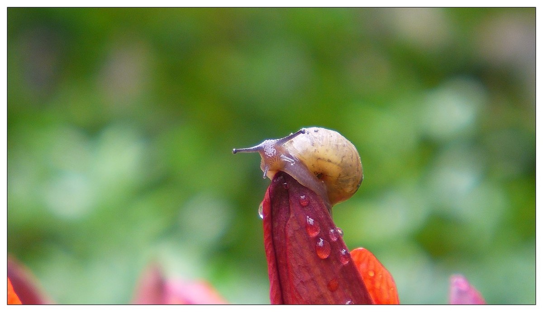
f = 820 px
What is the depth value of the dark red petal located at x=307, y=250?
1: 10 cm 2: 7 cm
1
